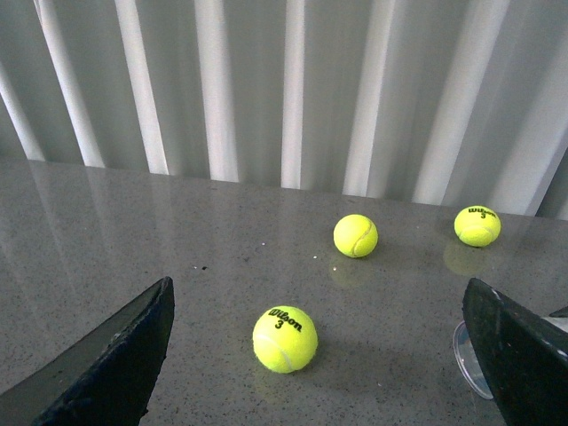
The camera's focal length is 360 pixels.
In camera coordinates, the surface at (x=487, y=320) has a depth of 9 cm.
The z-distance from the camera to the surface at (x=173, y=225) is 62 cm.
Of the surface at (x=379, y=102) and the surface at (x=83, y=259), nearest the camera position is the surface at (x=83, y=259).
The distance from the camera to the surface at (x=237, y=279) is 50 cm.
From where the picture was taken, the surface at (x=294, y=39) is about 60 cm away.
